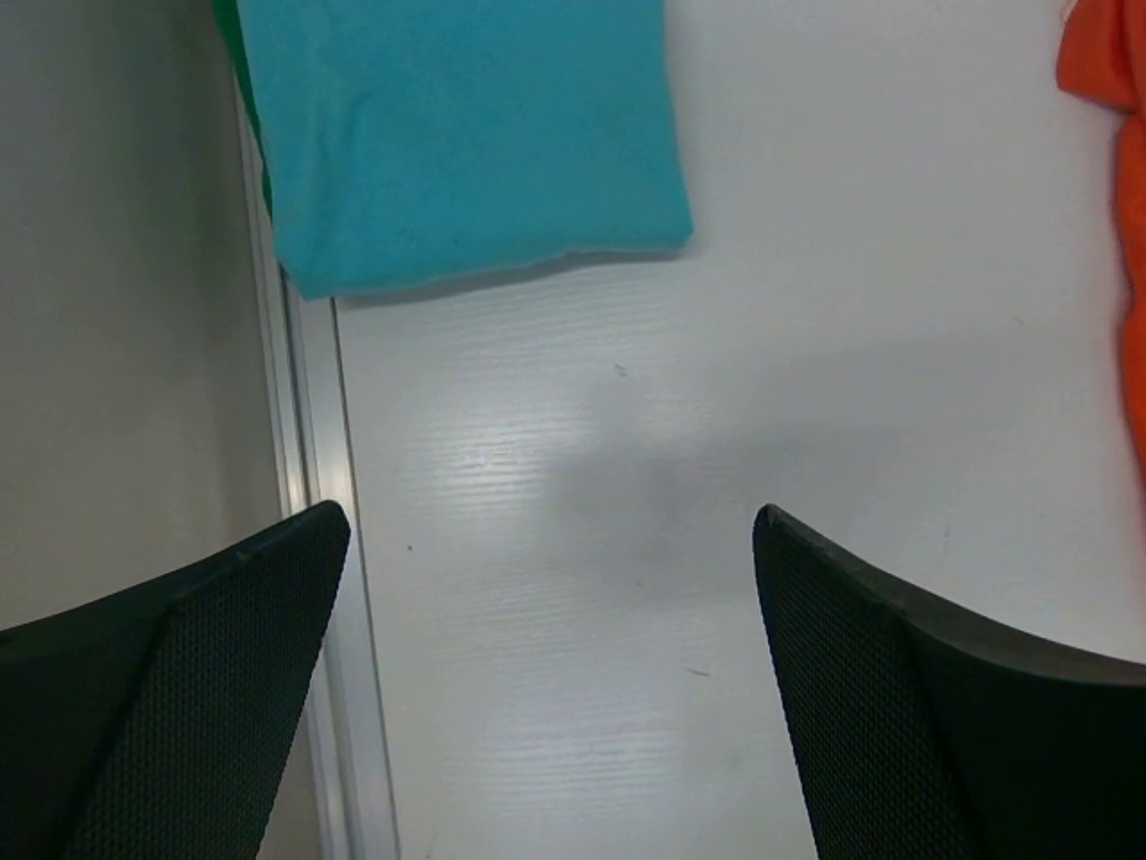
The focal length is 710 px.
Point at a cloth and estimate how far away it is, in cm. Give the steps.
Location: (468, 135)
Endpoints: (264, 151), (669, 98)
Size in pixels = √((669 − 264)² + (151 − 98)²) = 408 px
Physical size ≈ 18.7 cm
Distance from the camera = focal length × physical size ÷ size in pixels = 710 × 18.7 ÷ 408 = 32.5 cm
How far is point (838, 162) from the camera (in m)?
0.38
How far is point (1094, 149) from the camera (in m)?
0.37
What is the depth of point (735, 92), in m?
0.38
